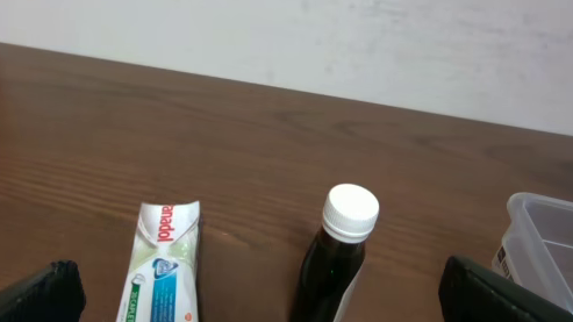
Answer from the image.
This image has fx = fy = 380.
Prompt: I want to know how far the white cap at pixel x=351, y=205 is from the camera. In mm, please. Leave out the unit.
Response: 213

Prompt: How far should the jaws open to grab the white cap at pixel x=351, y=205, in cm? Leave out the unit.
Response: 2.8

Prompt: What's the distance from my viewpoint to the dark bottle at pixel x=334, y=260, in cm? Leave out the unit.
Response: 22.1

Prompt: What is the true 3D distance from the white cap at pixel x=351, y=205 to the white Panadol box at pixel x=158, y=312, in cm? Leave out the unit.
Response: 13.5

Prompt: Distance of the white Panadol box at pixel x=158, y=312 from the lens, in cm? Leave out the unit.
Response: 23.3

